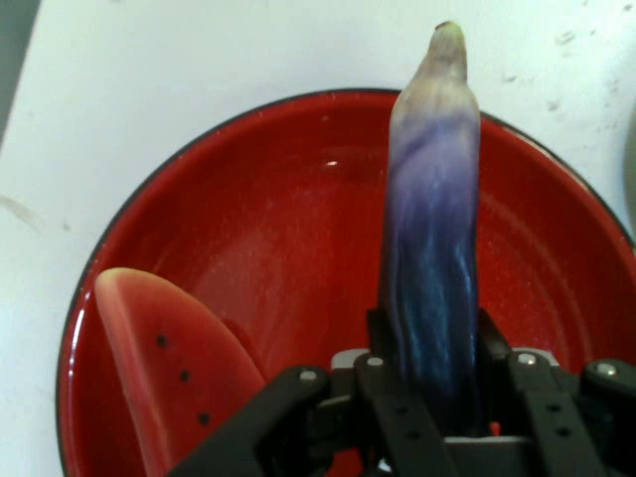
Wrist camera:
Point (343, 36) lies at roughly 31.4 cm from the camera.
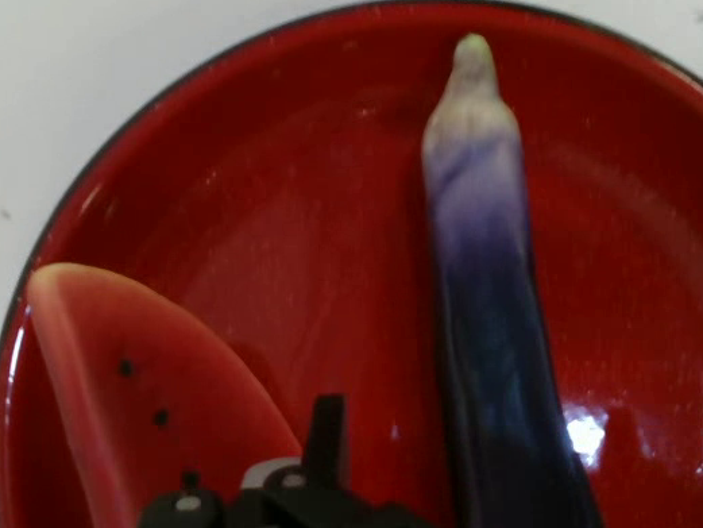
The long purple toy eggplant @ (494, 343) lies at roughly 22.0 cm from the camera.
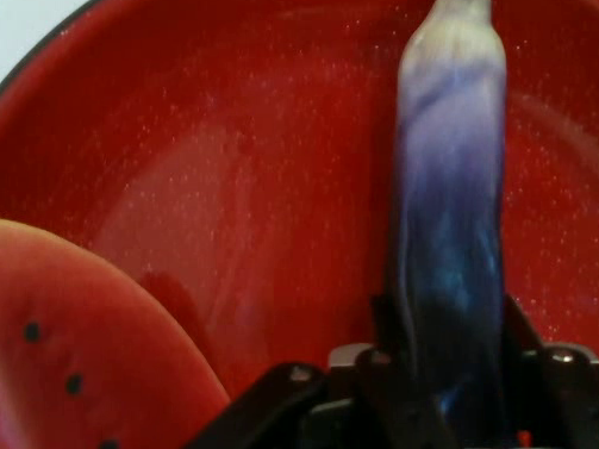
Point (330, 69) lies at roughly 22.9 cm from the camera.
